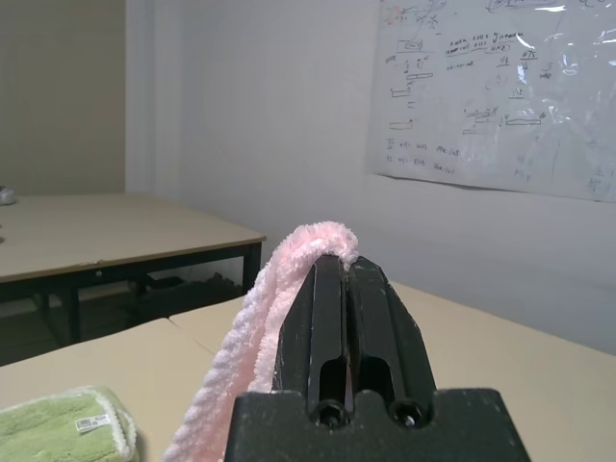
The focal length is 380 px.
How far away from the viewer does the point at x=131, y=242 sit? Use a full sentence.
The camera is separated from the point at x=131, y=242 by 47 in.
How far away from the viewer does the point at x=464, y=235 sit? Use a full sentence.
The camera is separated from the point at x=464, y=235 by 51 in.
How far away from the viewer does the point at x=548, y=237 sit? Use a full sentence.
The camera is separated from the point at x=548, y=237 by 45 in.
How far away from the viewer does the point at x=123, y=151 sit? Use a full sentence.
The camera is separated from the point at x=123, y=151 by 85 in.
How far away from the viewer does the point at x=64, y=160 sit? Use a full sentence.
The camera is separated from the point at x=64, y=160 by 78 in.
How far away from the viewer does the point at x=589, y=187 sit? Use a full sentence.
The camera is separated from the point at x=589, y=187 by 42 in.
